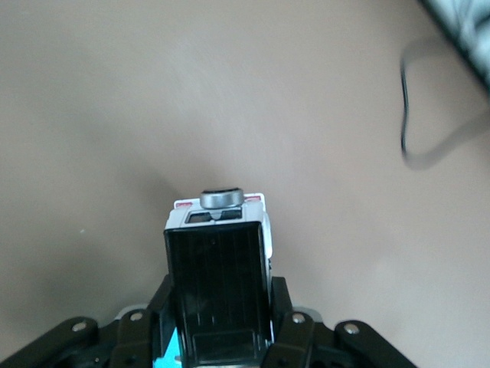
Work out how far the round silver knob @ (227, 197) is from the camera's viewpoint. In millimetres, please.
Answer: 144 millimetres.
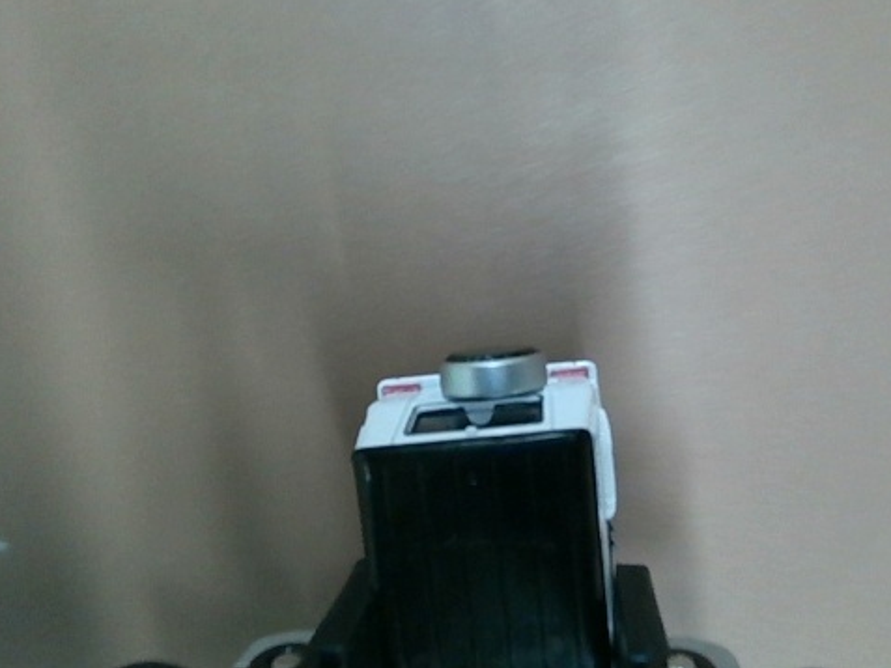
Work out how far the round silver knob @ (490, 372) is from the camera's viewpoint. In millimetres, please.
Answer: 139 millimetres.
